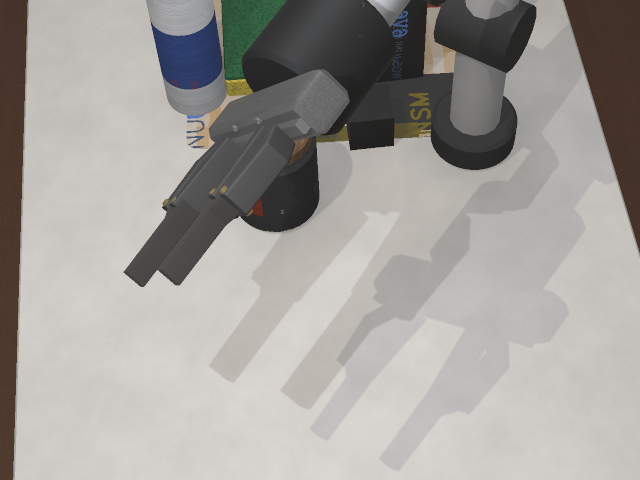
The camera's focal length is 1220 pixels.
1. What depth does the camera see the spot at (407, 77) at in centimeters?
121.5
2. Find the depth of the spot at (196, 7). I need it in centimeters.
108.6
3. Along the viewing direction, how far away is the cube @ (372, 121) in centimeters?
113.8
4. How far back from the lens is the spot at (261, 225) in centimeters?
111.1
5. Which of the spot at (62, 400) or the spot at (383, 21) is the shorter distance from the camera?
spot at (383, 21)
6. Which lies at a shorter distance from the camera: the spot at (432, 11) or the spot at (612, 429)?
spot at (612, 429)
